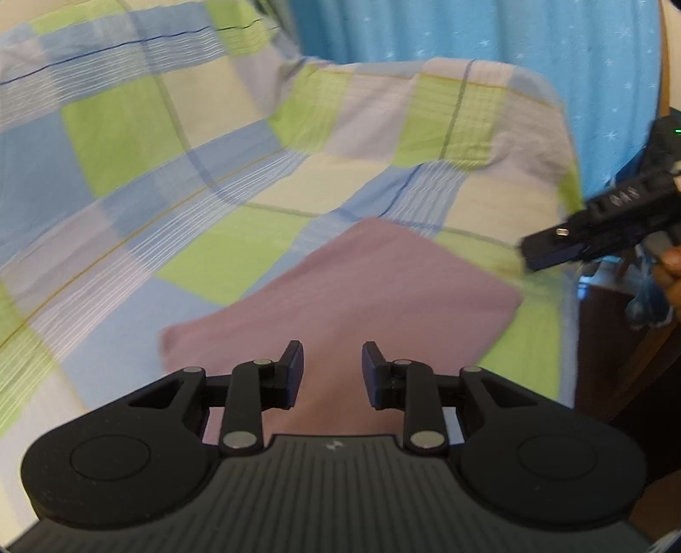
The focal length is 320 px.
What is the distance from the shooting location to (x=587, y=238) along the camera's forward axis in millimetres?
182

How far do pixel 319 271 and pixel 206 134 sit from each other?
35.1cm

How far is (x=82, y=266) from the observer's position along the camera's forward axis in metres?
0.304

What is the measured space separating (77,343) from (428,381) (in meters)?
0.380

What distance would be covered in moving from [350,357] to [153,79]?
494mm

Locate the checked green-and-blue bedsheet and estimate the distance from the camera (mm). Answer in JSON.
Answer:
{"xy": [168, 168], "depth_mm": 414}

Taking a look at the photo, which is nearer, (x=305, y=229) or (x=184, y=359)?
(x=184, y=359)

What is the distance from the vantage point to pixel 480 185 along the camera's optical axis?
406 millimetres

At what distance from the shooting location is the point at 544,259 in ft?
0.700

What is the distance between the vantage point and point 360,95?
0.497m

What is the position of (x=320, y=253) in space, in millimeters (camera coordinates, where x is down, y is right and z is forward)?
(-22, -19, 304)

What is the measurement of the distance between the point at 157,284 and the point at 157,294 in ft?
0.070

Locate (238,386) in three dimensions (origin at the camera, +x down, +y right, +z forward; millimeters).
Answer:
(31, -29, 83)

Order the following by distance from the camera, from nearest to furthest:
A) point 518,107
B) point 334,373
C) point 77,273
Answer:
point 334,373 < point 77,273 < point 518,107

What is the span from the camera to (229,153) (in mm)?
495

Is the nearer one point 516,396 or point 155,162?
point 516,396

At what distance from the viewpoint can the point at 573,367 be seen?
19.6cm

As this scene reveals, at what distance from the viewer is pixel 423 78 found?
43.7cm
